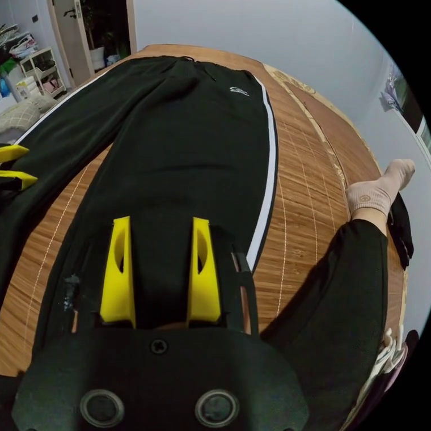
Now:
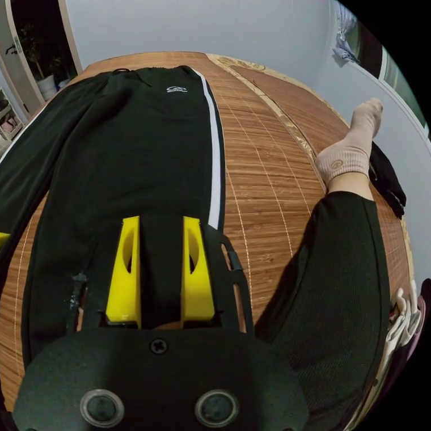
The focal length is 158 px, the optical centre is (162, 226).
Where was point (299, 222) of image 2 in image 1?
[325, 233]
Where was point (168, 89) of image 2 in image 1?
[231, 89]
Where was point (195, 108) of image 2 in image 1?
[255, 113]
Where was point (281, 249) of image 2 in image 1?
[310, 250]
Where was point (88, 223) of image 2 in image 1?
[154, 182]
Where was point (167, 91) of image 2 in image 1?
[230, 89]
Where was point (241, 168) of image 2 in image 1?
[288, 175]
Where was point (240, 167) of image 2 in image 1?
[288, 174]
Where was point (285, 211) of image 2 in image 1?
[317, 220]
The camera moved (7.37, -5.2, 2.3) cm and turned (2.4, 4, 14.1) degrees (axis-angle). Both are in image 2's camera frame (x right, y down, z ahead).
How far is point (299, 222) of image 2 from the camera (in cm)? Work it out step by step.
In image 1: (325, 233)
Lens distortion: too large to triangulate
Estimated depth ≈ 24.0 cm
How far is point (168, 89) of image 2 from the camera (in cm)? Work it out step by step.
In image 1: (231, 89)
Lens distortion: too large to triangulate
Estimated depth ≈ 43.5 cm
